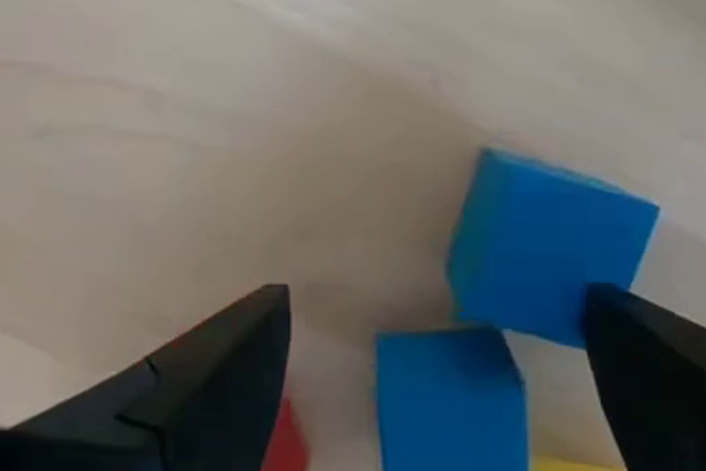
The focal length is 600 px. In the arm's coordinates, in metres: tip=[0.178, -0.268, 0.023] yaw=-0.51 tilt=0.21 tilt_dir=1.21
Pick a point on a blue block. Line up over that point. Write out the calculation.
Blue block: at (450, 396)
Spot straight below the gripper: (430, 265)
Offset right in the picture: about 0.003 m
Offset up in the picture: about -0.019 m
Picture right, in the arm's axes = (cos(yaw), sin(yaw)) = (cos(-0.51), sin(-0.51)) = (0.873, -0.488)
Picture up, in the arm's axes = (-sin(yaw), cos(yaw)) = (0.488, 0.873)
Move = offset right * picture right + offset up * picture up = 0.003 * (0.873, -0.488) + (-0.019) * (0.488, 0.873) = (-0.007, -0.018) m
Goal = tip + move = (0.178, -0.268) + (-0.007, -0.018) = (0.171, -0.286) m
Distance to move = sqrt((-0.007)^2 + (-0.018)^2) = 0.019 m
Lined up to begin with (within 0.02 m)? 0.019 < 0.02, so yes
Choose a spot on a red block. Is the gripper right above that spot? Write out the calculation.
Red block: at (291, 453)
Spot straight below the gripper: (430, 265)
Offset right in the picture: about -0.032 m
Offset up in the picture: about -0.042 m
Picture right, in the arm's axes = (cos(yaw), sin(yaw)) = (cos(-0.51), sin(-0.51)) = (0.873, -0.488)
Picture up, in the arm's axes = (-sin(yaw), cos(yaw)) = (0.488, 0.873)
Move = offset right * picture right + offset up * picture up = -0.032 * (0.873, -0.488) + (-0.042) * (0.488, 0.873) = (-0.048, -0.021) m
Goal = tip + move = (0.178, -0.268) + (-0.048, -0.021) = (0.130, -0.289) m
Distance to move = sqrt((-0.048)^2 + (-0.021)^2) = 0.052 m
Lined up (within 0.02 m)? 0.052 >= 0.02, so no
